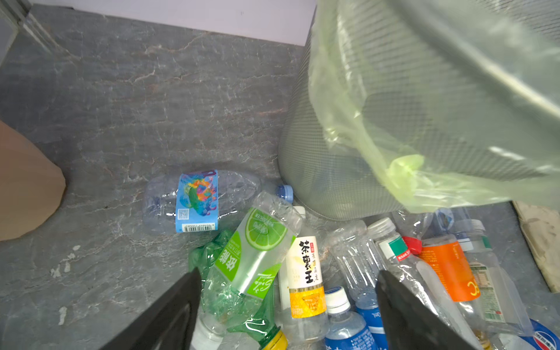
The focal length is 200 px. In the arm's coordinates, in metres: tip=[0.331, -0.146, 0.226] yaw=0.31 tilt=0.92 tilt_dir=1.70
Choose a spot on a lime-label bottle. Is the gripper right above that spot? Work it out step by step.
Lime-label bottle: at (251, 257)
Where the gripper would land: (254, 277)
Offset right in the image: about -0.004 m
Offset up in the image: about 0.017 m
Image right, in the arm's axes = (cos(yaw), sin(yaw)) = (cos(0.31), sin(0.31)) = (0.952, 0.305)
Image up, in the arm's axes = (-sin(yaw), cos(yaw)) = (-0.305, 0.952)
Move = offset right * image right + offset up * image up = -0.004 * (0.952, 0.305) + 0.017 * (-0.305, 0.952) = (-0.009, 0.015) m
Goal = tip + move = (0.331, -0.146) + (-0.009, 0.015) = (0.322, -0.131) m
Length of the move = sqrt((-0.009)^2 + 0.015^2) = 0.017 m
Lined up (within 0.02 m)? 0.017 < 0.02, so yes
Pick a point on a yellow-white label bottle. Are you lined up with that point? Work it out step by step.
Yellow-white label bottle: at (305, 273)
Where the gripper would land: (254, 277)
Offset right in the image: about 0.068 m
Offset up in the image: about 0.002 m
Image right, in the arm's axes = (cos(yaw), sin(yaw)) = (cos(0.31), sin(0.31)) = (0.952, 0.305)
Image up, in the arm's axes = (-sin(yaw), cos(yaw)) = (-0.305, 0.952)
Move = offset right * image right + offset up * image up = 0.068 * (0.952, 0.305) + 0.002 * (-0.305, 0.952) = (0.064, 0.023) m
Goal = tip + move = (0.331, -0.146) + (0.064, 0.023) = (0.395, -0.123) m
Length of the move = sqrt(0.064^2 + 0.023^2) = 0.068 m
Lined up (within 0.02 m)? 0.068 >= 0.02, so no
